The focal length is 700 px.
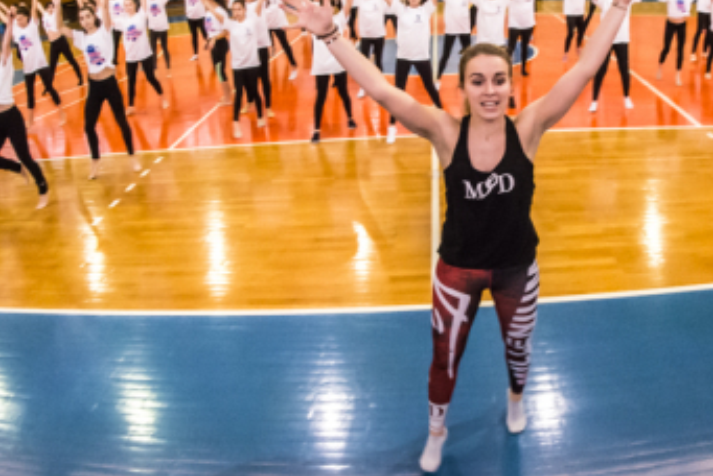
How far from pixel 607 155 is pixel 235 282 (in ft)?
17.7

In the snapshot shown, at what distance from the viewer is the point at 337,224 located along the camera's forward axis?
783cm

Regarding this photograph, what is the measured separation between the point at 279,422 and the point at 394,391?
0.82 meters

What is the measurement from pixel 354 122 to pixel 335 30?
26.1 ft

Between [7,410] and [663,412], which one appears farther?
[7,410]

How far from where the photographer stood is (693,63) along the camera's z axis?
1390 cm

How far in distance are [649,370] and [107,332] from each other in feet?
14.6

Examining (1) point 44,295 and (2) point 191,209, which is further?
(2) point 191,209

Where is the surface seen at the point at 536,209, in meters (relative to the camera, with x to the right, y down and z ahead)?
(2.09, -0.34, 7.79)

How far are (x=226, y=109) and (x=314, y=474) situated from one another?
9355mm

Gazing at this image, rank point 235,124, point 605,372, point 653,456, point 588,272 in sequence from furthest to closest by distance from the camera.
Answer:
point 235,124 → point 588,272 → point 605,372 → point 653,456

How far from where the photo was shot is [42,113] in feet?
45.2

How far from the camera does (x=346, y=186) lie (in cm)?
881

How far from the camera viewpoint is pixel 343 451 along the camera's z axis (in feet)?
15.2

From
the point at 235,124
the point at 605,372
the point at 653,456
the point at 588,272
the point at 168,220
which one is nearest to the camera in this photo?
the point at 653,456

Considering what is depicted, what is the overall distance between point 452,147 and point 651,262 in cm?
405

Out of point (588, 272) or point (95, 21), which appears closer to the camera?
point (588, 272)

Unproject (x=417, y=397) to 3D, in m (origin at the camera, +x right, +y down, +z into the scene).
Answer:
(0.46, 1.11, 5.02)

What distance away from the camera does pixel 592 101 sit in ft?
36.9

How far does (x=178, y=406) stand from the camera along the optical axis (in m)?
5.28

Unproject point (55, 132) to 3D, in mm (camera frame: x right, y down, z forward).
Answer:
(-5077, -1881, 12536)

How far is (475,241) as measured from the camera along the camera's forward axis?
3485 mm

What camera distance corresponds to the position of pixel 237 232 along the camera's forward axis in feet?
26.0
